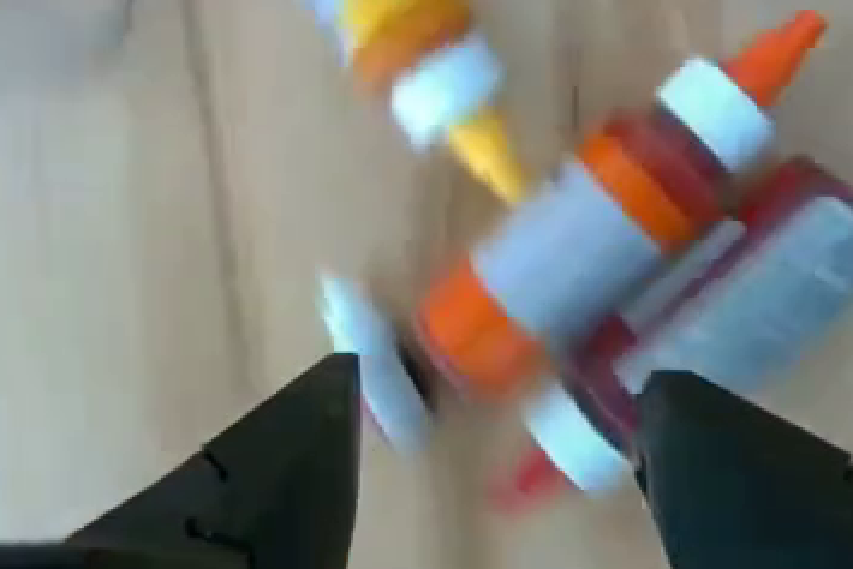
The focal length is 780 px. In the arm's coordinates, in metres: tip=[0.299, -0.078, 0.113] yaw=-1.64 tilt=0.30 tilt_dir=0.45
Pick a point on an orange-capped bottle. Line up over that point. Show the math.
Orange-capped bottle: at (587, 250)
Where the gripper would land: (529, 308)
Gap right in the image: about 0.014 m
Gap up in the image: about 0.014 m
Image right, in the arm's axes = (cos(yaw), sin(yaw)) = (cos(-1.64), sin(-1.64)) = (-0.069, -0.998)
Image up, in the arm's axes = (-sin(yaw), cos(yaw)) = (0.998, -0.069)
Move = gap right * image right + gap up * image up = 0.014 * (-0.069, -0.998) + 0.014 * (0.998, -0.069) = (0.013, -0.015) m
Target = tip + move = (0.299, -0.078) + (0.013, -0.015) = (0.312, -0.093) m
Distance to move = sqrt(0.013^2 + (-0.015)^2) = 0.01985 m
Lined up before the move (within 0.02 m)? 0.01985 < 0.02, so yes
